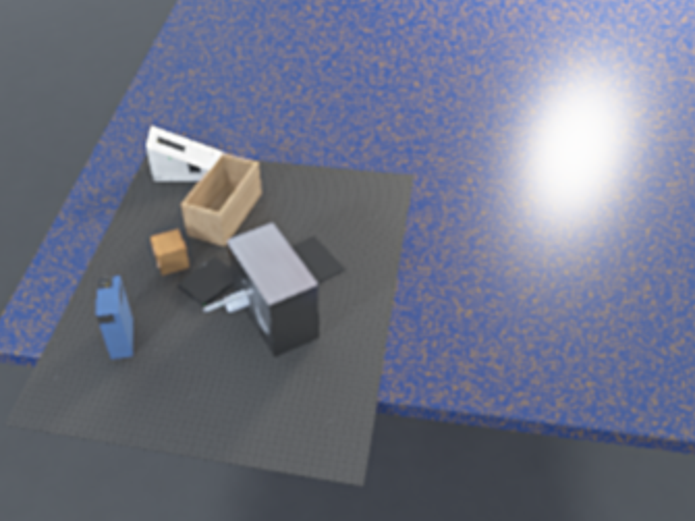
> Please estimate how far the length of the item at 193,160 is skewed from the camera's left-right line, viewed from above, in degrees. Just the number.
1
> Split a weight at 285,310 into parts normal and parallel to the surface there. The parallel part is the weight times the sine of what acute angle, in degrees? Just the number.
89
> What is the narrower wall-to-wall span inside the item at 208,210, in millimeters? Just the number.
56
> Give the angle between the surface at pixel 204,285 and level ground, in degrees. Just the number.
1
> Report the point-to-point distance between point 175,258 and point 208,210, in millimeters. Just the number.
83
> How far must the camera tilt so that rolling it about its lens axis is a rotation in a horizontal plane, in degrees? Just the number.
44
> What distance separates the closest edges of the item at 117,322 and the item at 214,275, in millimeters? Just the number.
80
